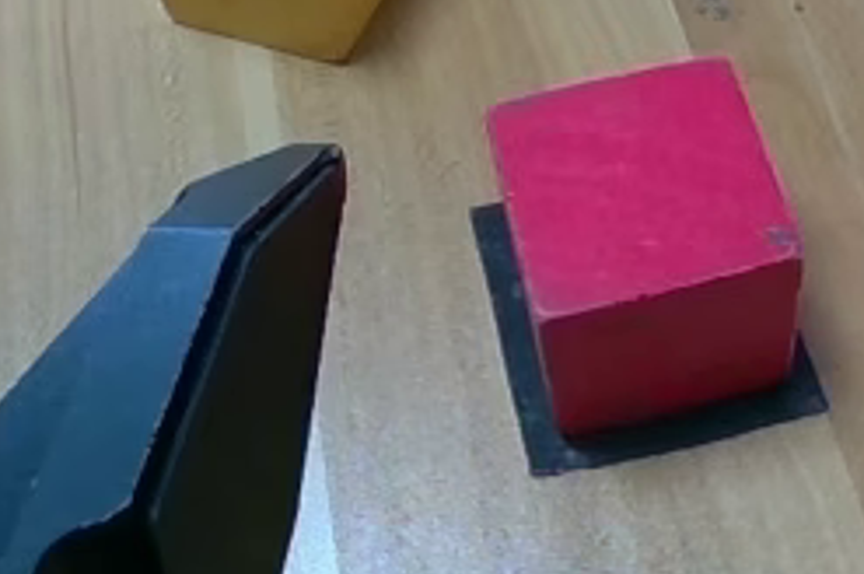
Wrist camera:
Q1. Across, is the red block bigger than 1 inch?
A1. Yes.

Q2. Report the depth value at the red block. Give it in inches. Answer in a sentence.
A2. It's about 8 inches away.

